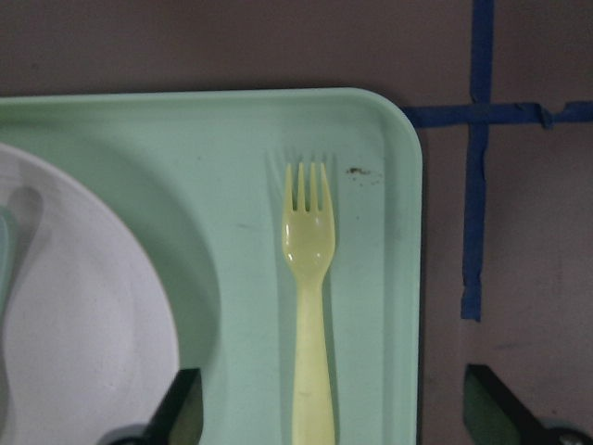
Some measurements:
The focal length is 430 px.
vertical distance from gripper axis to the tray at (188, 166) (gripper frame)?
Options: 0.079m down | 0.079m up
0.079m up
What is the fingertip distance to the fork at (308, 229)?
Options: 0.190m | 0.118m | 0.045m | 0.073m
0.073m
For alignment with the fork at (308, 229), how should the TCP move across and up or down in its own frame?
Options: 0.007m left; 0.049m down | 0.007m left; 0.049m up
0.007m left; 0.049m up
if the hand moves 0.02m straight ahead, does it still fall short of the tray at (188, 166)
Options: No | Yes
Yes
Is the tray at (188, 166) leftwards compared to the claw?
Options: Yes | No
Yes
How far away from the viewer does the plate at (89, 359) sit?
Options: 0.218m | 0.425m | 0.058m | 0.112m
0.218m
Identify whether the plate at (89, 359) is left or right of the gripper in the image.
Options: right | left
left
